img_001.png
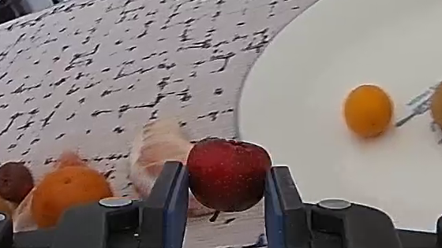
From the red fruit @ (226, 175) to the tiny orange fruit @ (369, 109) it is 14.3 cm.
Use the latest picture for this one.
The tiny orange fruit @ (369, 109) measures 2.4 cm across.
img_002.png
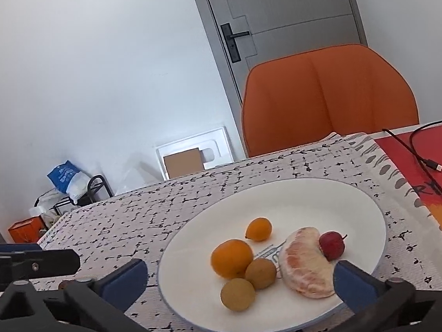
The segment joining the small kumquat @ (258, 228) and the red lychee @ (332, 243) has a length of 8.5 cm.
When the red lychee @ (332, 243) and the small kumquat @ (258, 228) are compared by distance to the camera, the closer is the red lychee.
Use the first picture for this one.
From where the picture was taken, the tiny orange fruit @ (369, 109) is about 26.1 cm away.
